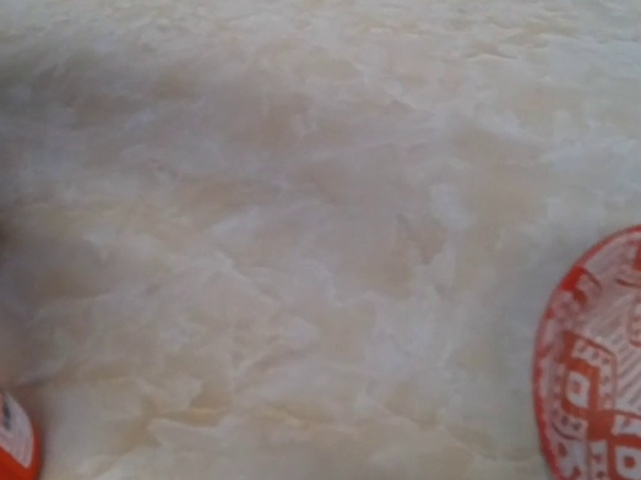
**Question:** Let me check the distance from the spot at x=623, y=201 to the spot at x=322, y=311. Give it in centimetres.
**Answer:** 14.0 cm

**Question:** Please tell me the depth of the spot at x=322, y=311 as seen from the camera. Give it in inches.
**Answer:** 9.1 in

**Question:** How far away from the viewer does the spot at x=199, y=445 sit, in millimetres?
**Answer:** 203 mm

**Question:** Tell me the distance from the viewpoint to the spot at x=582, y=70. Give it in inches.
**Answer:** 12.0 in

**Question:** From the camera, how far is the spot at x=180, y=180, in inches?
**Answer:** 10.6 in

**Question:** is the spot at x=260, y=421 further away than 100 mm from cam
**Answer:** Yes

